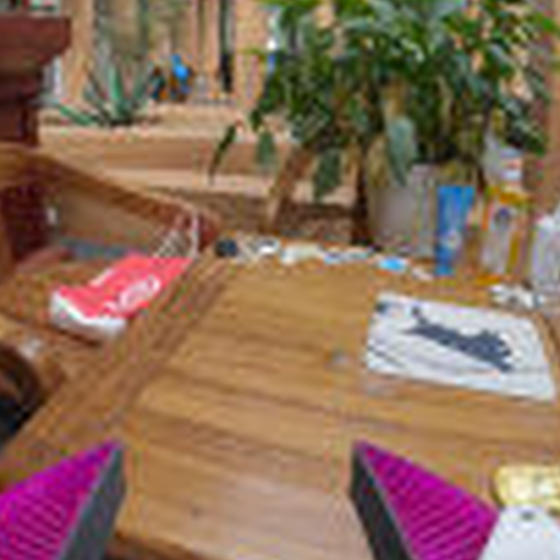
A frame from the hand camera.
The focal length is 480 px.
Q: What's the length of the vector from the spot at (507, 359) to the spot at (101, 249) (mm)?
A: 2120mm
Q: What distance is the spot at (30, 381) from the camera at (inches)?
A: 23.3in
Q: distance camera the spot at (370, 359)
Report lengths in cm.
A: 58.7cm
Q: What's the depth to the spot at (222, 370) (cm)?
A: 55.1cm
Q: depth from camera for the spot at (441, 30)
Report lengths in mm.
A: 1118mm
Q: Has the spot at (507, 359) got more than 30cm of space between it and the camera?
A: Yes
